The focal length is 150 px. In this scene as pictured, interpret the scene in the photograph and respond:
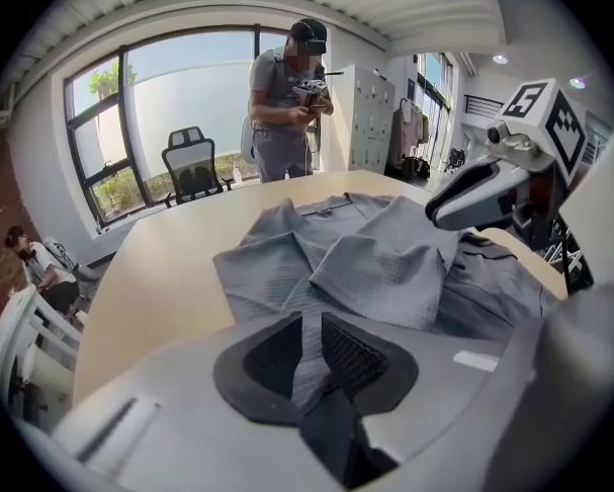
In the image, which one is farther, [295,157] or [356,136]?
[356,136]

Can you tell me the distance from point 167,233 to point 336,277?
1.228 feet

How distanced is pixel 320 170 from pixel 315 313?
259.3 centimetres

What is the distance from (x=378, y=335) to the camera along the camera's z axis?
0.07 m

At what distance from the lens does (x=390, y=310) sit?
0.457 ft

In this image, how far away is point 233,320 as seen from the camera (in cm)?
14.5

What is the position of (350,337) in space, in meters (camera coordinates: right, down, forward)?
(0.023, 0.049, 0.073)

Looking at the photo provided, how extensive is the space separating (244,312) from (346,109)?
2.25 m

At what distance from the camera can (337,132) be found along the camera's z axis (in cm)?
173.1

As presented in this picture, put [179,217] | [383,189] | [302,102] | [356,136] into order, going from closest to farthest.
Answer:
[179,217], [383,189], [302,102], [356,136]

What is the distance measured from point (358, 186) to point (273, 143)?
68.4cm

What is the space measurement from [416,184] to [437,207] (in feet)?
9.94

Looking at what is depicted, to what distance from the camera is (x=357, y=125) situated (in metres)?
1.52

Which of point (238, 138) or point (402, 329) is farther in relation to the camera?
point (238, 138)

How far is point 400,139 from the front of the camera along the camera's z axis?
2.16 metres

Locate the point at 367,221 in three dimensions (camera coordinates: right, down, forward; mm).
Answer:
(125, -51, 300)

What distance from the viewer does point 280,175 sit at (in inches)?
39.24

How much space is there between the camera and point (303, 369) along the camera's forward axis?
0.351 feet

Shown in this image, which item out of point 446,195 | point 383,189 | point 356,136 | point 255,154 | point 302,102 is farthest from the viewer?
point 356,136

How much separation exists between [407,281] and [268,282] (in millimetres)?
161

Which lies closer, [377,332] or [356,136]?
[377,332]

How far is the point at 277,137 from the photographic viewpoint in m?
0.81

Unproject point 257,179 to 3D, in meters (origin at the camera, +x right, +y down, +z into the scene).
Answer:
(-0.704, -0.935, 1.993)
